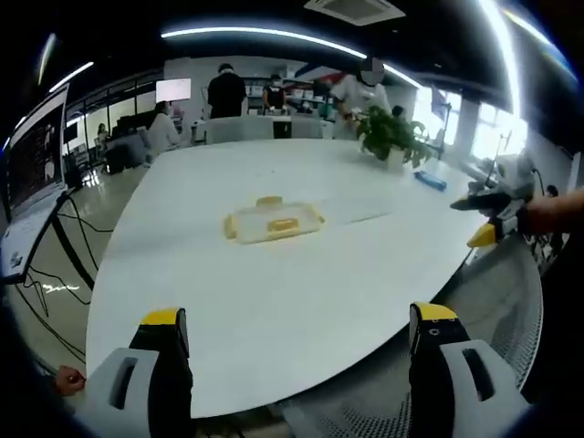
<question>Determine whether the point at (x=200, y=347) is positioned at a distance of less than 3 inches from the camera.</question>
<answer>no</answer>
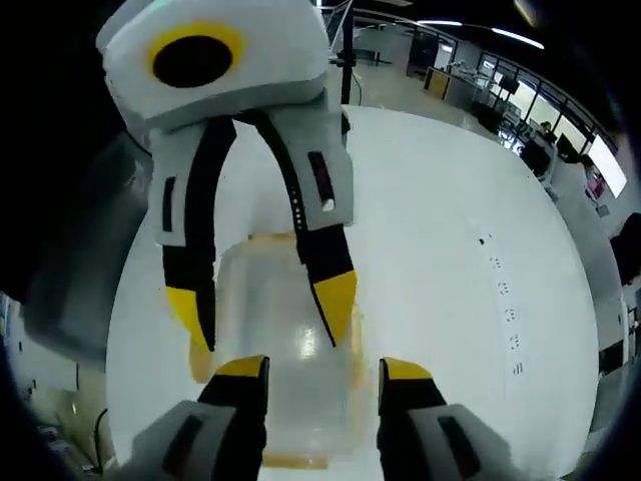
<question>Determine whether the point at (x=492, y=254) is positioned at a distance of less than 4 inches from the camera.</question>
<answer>no</answer>
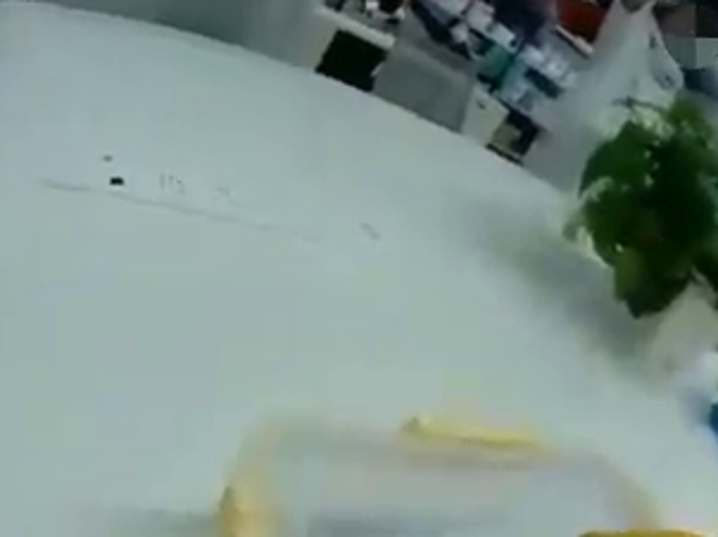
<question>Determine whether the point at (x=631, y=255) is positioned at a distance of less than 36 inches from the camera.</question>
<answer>yes</answer>
